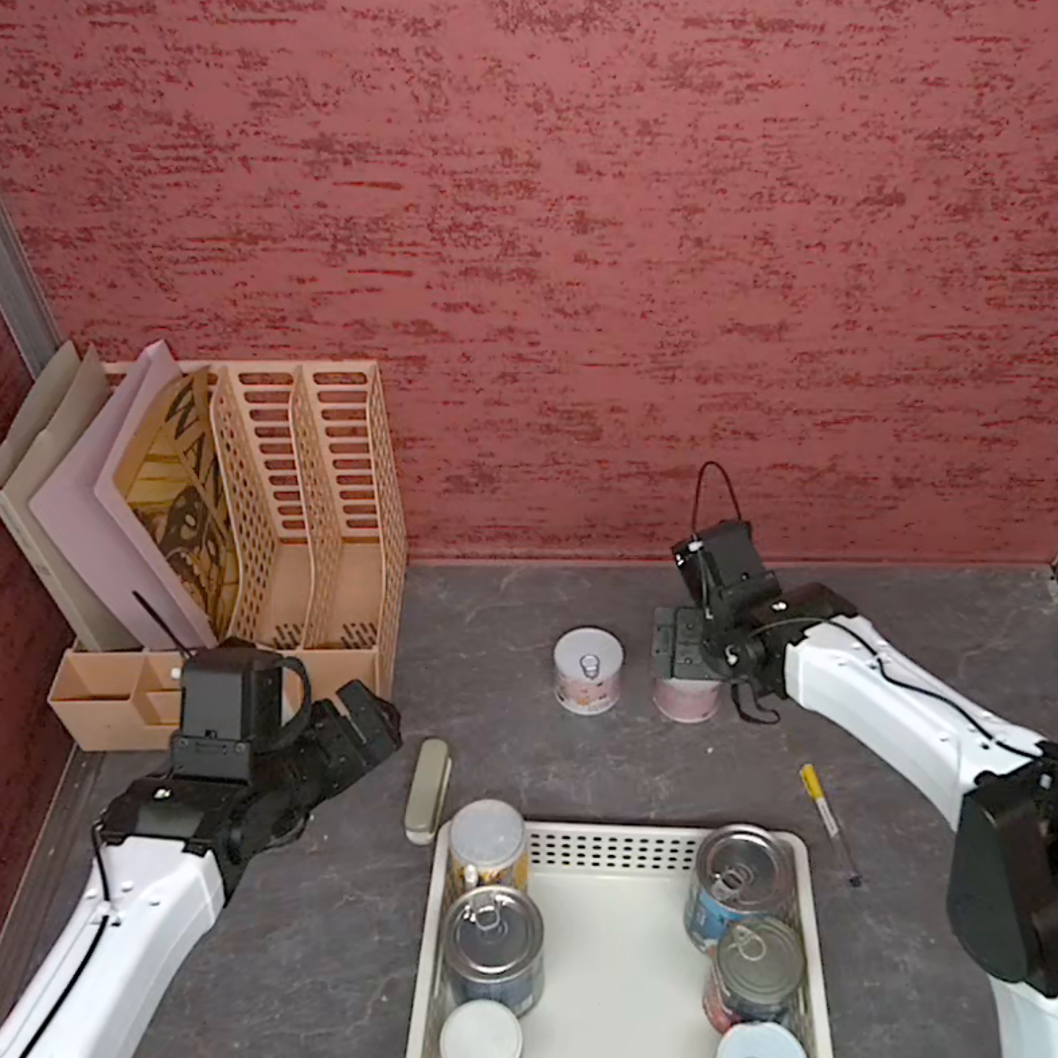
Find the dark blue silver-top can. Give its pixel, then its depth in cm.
(491, 930), 81.5 cm
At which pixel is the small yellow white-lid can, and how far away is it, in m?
(480, 1045), 0.786 m
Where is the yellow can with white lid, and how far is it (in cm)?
(487, 847), 82.7 cm
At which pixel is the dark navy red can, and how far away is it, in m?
(761, 975), 0.798 m
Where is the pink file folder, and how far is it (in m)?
(101, 558), 0.958 m
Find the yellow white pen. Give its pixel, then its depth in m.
(812, 779), 1.028 m
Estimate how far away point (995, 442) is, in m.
1.128
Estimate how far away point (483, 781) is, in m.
1.036
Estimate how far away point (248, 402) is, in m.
1.080
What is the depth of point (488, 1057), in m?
0.783
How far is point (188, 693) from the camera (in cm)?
62.2
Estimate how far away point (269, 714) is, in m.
0.652
